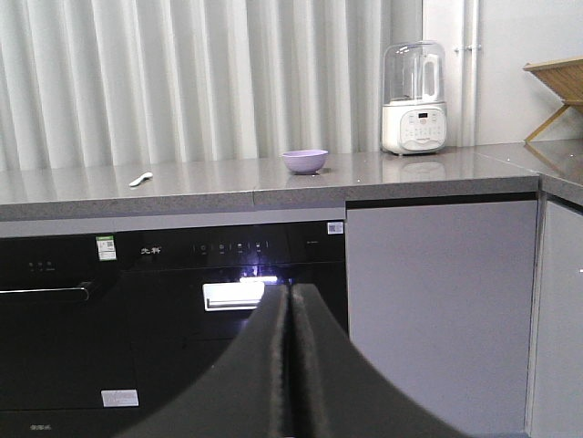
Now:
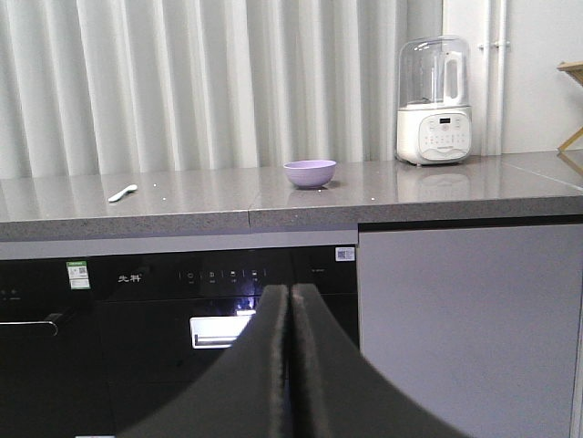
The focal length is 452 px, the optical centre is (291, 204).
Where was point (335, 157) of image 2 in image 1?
[327, 148]
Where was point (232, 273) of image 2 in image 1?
[239, 245]
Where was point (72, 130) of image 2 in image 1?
[88, 126]
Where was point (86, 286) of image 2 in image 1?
[113, 257]
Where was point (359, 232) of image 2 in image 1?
[347, 209]
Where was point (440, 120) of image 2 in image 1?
[419, 115]
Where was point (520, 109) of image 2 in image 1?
[491, 106]
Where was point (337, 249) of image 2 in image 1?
[328, 224]
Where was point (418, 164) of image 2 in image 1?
[400, 154]
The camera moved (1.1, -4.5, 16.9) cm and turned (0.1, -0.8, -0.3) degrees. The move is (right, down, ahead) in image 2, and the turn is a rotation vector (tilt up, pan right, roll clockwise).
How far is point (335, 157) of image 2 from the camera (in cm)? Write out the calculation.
Match in image 1: (327, 148)
Lens distortion: small
Without the rotation = (327, 148) rotated by (-0.1, 0.8, 0.3) degrees = (334, 149)
Disparity in y = 149 - 157 = -8 px, too small to triangulate
Estimated depth ≈ 156.9 cm
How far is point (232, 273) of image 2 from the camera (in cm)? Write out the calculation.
Match in image 1: (239, 245)
Lens distortion: small
Without the rotation = (239, 245) rotated by (-0.1, 0.8, 0.3) degrees = (245, 245)
Disparity in y = 245 - 273 = -28 px
Pixels from centre = 245 - 204 = 41 px
Depth = (focal length * move down - pixels from centre * move ahead) / disparity = (452 * (-4.5) - 41 * 16.9) / (-28) = (-2034 - 692.9) / (-28) = -2726.9 / (-28) = 97.4 cm
